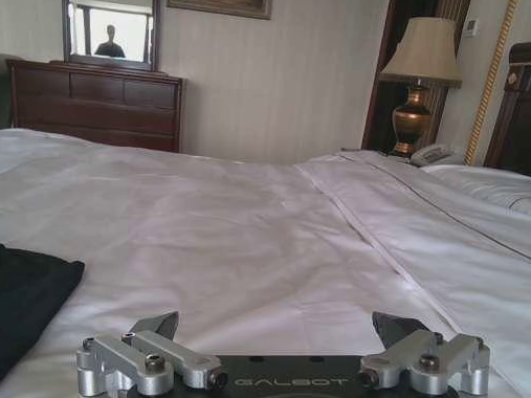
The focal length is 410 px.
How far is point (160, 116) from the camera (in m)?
2.95
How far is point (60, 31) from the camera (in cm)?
312.9
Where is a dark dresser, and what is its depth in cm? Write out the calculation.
Position in the image: (120, 107)
Endpoints: (13, 95), (181, 113)
Size in the image = √((181 − 13)² + (113 − 95)²) = 169 px
True size ≈ 114.6 cm
Depth = focal length × true size ÷ size in the image = 410 × 114.6 ÷ 169 = 278.0 cm
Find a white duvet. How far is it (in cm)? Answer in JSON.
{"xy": [274, 259], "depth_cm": 71.8}
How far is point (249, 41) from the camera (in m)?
3.29
